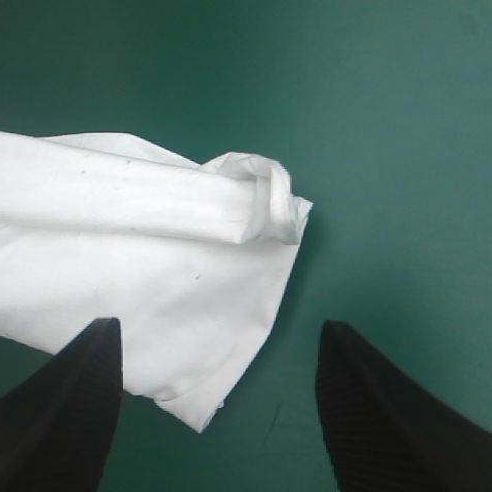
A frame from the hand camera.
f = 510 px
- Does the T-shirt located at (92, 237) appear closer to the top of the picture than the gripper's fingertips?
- Yes.
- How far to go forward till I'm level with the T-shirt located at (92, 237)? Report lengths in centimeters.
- Along the tool axis, the T-shirt located at (92, 237) sits beyond the tool tip by 19.2 cm.
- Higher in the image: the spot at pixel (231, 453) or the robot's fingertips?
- In the image, the robot's fingertips appear higher than the spot at pixel (231, 453).
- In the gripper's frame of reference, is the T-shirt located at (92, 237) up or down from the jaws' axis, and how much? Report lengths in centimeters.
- The up/down offset of the T-shirt located at (92, 237) from the tool axis, in the gripper's own frame, is 4.9 cm down.
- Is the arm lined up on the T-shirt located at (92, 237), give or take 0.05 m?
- no
